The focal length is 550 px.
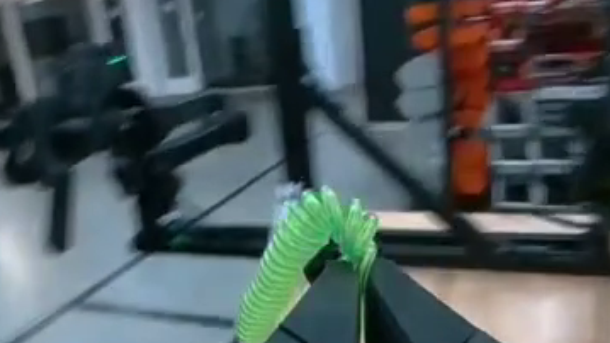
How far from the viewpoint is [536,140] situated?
6.994 ft

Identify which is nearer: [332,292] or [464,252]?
[332,292]

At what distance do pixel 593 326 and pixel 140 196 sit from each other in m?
0.580

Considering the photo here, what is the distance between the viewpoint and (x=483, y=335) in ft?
0.236

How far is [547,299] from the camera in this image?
0.562 meters

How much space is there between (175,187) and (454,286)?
41.2cm

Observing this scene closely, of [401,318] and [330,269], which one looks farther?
[330,269]

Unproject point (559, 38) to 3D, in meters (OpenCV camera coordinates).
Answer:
(0.962, -0.502, 2.069)

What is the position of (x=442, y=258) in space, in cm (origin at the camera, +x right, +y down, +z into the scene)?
(16.6, 10.6, 65.7)

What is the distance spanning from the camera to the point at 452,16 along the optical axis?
7.840ft

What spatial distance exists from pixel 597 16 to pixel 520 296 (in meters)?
1.747

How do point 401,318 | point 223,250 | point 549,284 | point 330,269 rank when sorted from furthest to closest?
point 223,250
point 549,284
point 330,269
point 401,318

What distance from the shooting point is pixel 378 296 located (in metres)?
0.086

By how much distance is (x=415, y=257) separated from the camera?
0.663 meters

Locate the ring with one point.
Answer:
(299, 270)

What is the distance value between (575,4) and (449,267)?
1729 mm

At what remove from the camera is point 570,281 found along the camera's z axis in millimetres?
596

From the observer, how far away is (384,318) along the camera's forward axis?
82 millimetres
